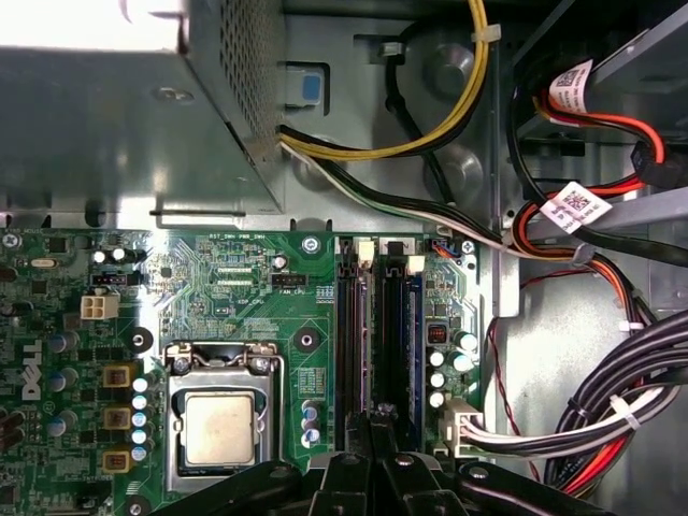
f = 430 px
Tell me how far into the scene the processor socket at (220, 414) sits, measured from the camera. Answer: The z-distance from the camera to the processor socket at (220, 414) is 18.6 cm.
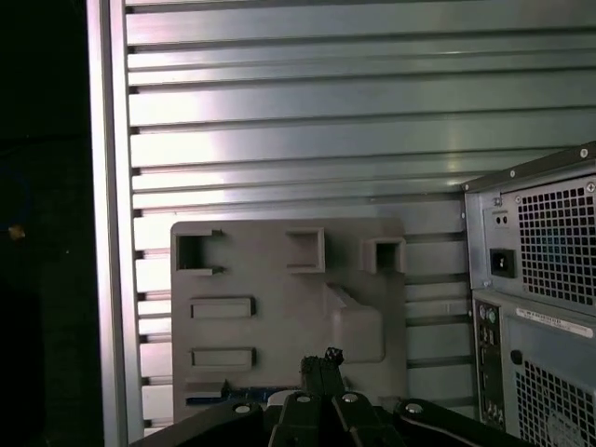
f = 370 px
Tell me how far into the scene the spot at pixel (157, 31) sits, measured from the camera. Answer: The z-distance from the camera to the spot at pixel (157, 31) is 35.6 cm.
